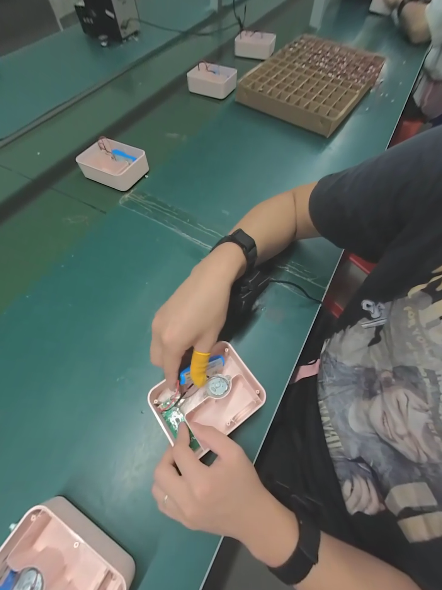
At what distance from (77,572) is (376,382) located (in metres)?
0.417

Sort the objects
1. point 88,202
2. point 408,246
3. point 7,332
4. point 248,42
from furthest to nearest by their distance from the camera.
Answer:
1. point 248,42
2. point 88,202
3. point 7,332
4. point 408,246

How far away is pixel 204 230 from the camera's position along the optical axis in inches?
19.45

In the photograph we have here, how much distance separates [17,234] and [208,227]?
0.353 meters

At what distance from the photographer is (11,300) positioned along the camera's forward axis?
410 mm

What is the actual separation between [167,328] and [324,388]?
11.89 inches

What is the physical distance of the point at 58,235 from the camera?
1.590 ft

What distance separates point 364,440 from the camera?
1.197 ft

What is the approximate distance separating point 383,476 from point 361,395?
0.099m

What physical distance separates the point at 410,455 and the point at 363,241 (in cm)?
26.4

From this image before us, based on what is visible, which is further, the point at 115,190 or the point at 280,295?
the point at 115,190

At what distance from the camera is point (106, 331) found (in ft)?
1.279

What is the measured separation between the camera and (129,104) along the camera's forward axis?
100.1cm

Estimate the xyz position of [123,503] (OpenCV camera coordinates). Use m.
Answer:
(-0.115, 0.246, 0.297)

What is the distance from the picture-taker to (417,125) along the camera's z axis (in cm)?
116.9

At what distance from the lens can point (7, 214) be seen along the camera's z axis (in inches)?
19.65

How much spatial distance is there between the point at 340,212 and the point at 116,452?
424mm

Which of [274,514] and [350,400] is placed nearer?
[274,514]

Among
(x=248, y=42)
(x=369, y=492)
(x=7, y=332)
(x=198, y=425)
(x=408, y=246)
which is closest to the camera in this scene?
(x=408, y=246)

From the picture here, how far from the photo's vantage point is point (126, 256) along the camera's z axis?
45.5cm

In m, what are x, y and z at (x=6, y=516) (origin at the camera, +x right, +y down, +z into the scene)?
(-0.245, 0.252, 0.287)

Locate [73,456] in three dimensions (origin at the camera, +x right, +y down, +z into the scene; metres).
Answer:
(-0.185, 0.203, 0.317)

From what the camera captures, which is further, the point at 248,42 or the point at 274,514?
the point at 248,42
